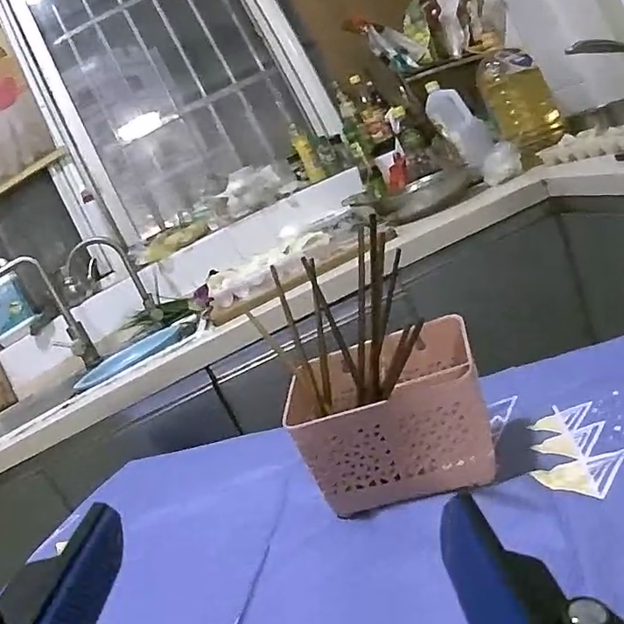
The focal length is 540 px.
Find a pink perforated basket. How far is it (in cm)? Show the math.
Position in the image: (419, 443)
Endpoints: (296, 445), (481, 396)
Size in pixels = √((481 - 296)² + (445 - 396)²) = 191 px
True size ≈ 15.8 cm
Depth = focal length × true size / size in pixels = 540 × 15.8 / 191 = 44.7 cm
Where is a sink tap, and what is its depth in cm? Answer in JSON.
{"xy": [99, 241], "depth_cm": 126.9}
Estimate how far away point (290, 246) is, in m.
1.097
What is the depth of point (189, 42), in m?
1.465
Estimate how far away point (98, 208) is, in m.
1.407
